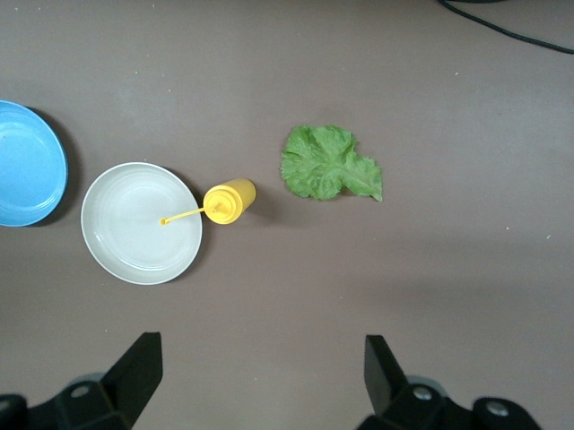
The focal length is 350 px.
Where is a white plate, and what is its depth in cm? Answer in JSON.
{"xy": [142, 251], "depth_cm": 57.3}
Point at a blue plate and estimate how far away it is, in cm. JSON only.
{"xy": [32, 157], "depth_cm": 55.3}
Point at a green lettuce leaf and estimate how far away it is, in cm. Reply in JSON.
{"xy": [321, 163], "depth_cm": 52.6}
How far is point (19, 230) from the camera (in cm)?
58.7
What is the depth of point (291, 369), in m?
0.602
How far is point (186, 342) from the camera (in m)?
0.605
